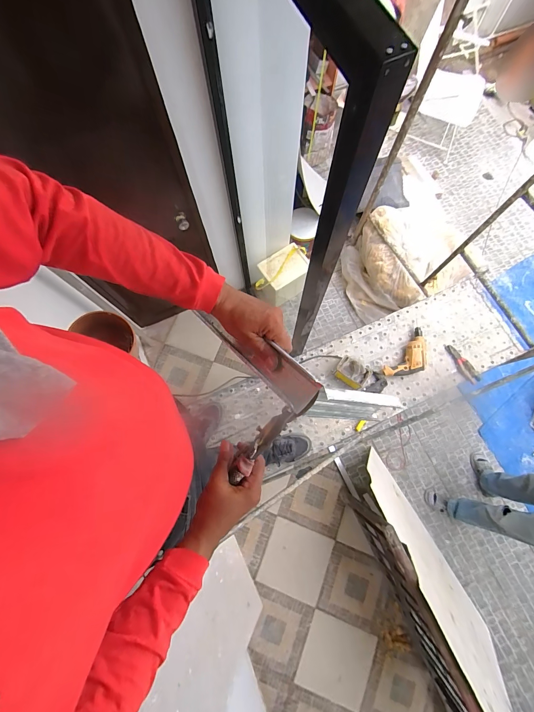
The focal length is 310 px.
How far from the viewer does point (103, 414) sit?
0.886ft

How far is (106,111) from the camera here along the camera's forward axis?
3.985 ft

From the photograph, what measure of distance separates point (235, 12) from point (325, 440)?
4.953ft

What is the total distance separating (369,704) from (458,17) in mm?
3448

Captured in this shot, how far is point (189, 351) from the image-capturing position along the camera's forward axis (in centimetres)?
242.1

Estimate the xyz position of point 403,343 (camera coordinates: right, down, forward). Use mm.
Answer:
(644, -59, 1449)

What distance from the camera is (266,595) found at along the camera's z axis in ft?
6.512

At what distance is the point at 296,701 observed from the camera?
186.1cm

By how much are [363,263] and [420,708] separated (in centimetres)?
291.4

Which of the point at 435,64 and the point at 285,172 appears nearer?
the point at 435,64

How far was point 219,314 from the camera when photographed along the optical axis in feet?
1.358

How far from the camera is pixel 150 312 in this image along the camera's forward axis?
2.509m

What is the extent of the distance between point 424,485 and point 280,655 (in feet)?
4.653

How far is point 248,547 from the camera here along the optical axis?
2112 millimetres

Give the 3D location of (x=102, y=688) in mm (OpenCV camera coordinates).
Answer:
(-151, 305, 282)

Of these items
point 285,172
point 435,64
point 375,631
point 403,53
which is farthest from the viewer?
point 375,631

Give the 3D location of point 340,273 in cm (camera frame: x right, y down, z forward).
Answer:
(64.5, -72.1, 268.6)

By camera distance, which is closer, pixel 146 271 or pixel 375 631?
pixel 146 271

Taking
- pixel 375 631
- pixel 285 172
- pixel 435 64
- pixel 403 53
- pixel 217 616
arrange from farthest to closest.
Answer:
pixel 375 631 > pixel 285 172 > pixel 217 616 > pixel 435 64 > pixel 403 53

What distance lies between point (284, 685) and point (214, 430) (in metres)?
1.819

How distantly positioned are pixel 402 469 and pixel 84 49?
2703mm

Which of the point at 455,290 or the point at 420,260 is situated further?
the point at 420,260

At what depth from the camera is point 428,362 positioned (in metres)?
1.444
